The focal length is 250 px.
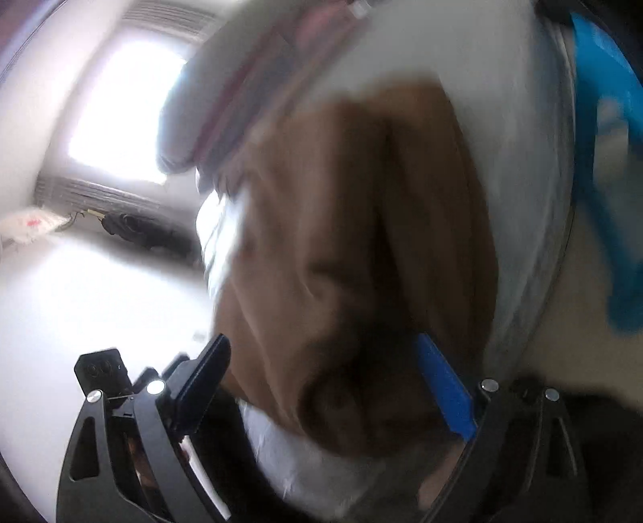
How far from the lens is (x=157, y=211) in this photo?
2344mm

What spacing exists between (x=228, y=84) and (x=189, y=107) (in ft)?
0.557

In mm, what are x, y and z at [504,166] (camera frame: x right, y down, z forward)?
(151, -82, 149)

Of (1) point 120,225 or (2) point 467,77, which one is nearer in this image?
(2) point 467,77

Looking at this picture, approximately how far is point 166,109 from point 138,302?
5.277ft

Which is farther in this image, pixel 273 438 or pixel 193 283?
pixel 193 283

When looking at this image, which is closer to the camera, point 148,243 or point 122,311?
point 122,311

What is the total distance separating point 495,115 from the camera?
158mm

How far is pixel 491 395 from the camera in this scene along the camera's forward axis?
0.062 m

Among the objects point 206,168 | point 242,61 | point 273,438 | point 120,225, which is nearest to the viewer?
point 273,438

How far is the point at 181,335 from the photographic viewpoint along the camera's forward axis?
1657 millimetres

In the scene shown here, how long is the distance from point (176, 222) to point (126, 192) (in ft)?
2.510

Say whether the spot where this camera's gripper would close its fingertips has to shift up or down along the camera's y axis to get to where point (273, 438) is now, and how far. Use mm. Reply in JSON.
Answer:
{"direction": "down", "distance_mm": 212}

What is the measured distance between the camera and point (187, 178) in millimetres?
2504

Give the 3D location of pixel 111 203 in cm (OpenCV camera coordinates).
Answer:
(-237.9, -71.3, 199.7)

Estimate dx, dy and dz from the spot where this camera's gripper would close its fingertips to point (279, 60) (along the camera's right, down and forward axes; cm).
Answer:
(-14.4, -74.5, 49.6)

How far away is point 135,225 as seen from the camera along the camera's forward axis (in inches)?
86.73

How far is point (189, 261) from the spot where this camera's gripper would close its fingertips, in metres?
3.083

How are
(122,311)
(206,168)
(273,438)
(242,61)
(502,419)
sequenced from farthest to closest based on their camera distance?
1. (122,311)
2. (206,168)
3. (242,61)
4. (273,438)
5. (502,419)

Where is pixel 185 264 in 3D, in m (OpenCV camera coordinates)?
(-1.670, -0.019, 2.747)

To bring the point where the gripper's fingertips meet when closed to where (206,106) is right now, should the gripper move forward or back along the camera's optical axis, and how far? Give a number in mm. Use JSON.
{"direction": "forward", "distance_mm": 557}

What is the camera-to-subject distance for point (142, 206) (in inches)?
87.82

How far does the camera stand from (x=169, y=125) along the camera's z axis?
70.7 centimetres

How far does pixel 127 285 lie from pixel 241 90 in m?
1.942

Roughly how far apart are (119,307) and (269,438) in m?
1.842

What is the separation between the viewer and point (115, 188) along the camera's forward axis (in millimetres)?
1993

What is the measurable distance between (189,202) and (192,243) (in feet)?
1.626
